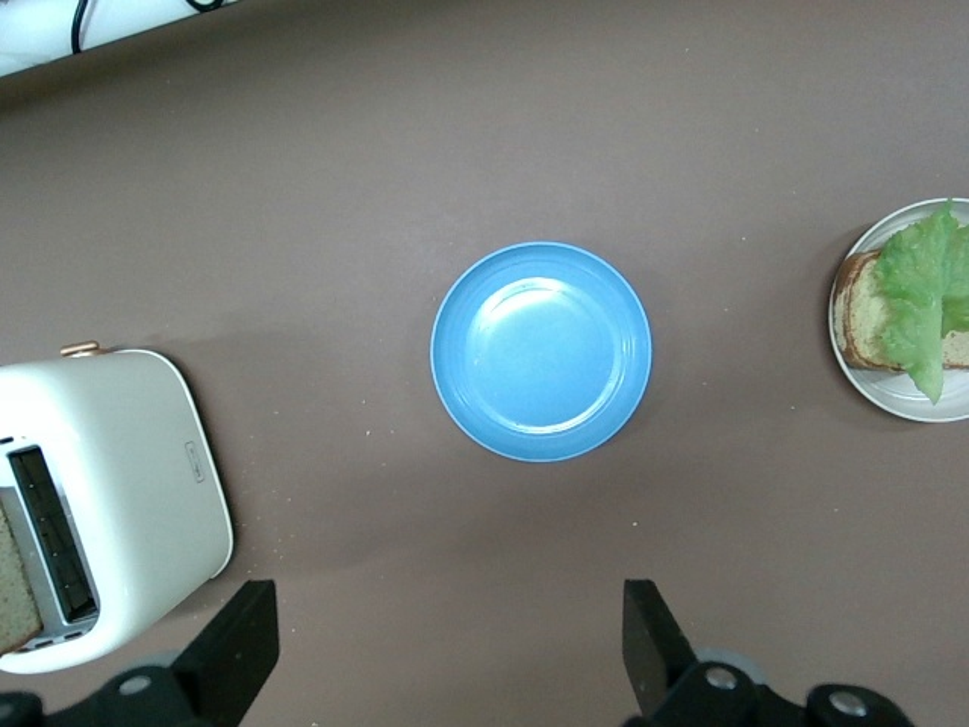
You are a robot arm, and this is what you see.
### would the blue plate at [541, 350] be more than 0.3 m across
no

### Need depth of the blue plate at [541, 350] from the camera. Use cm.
54.2 cm

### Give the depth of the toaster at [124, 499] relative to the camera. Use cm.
42.5 cm

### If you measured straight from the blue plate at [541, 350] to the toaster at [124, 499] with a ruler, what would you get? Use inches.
13.9 in

